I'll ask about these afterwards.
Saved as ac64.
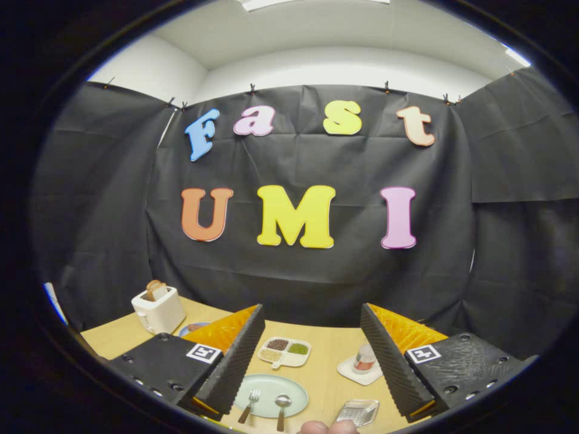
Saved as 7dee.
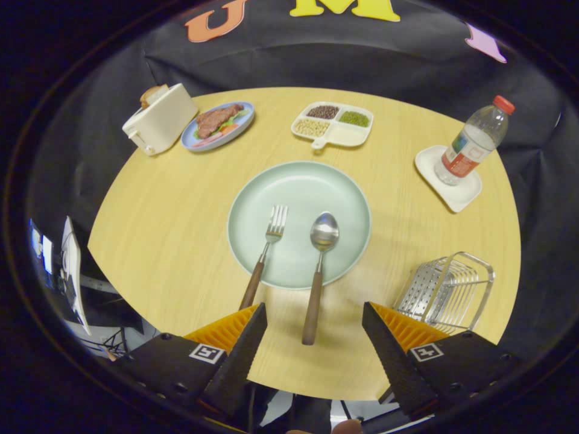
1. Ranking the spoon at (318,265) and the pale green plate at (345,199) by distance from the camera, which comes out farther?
The pale green plate.
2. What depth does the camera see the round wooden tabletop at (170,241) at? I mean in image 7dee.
About 12.3 in.
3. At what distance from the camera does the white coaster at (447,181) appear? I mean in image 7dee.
About 10.2 in.
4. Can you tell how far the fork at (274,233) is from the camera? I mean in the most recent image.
About 10.9 in.
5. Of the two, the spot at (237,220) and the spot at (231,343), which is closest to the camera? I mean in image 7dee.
The spot at (231,343).
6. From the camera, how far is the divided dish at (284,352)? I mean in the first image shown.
About 18.3 in.
